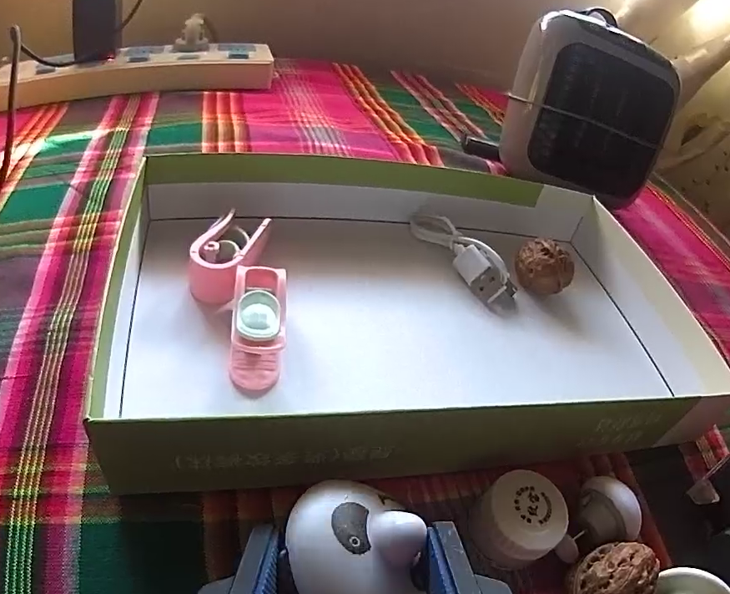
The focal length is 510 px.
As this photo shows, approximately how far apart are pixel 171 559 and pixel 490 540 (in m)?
0.089

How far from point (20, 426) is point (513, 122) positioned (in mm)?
327

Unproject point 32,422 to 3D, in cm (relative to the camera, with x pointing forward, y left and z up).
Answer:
(13.9, 10.8, -3.5)

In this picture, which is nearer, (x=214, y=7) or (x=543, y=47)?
(x=543, y=47)

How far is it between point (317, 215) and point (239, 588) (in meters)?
0.190

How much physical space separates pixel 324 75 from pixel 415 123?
0.125 metres

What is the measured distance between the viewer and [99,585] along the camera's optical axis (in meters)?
0.107

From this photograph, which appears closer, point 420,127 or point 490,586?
point 490,586

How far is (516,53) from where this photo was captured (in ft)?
1.885

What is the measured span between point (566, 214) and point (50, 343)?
0.265 meters

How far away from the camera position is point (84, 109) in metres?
0.340

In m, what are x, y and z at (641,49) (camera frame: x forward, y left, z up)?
(0.284, -0.183, 0.177)

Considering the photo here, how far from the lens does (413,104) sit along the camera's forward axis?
0.447 meters

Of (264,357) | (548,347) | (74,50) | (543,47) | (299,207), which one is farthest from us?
(74,50)

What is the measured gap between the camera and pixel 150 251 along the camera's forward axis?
0.687ft

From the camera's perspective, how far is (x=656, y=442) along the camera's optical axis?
0.592 feet

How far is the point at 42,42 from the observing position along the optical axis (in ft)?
1.465

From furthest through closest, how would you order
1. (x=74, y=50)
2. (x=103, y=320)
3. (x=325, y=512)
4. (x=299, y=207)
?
(x=74, y=50) → (x=299, y=207) → (x=103, y=320) → (x=325, y=512)

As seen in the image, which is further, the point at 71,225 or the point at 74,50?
the point at 74,50

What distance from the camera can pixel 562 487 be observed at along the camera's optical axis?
16.2cm

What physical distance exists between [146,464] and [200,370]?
5.2 centimetres

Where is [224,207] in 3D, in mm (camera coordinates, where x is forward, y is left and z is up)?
(234, 65, 44)

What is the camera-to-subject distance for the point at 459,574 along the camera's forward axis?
87 millimetres
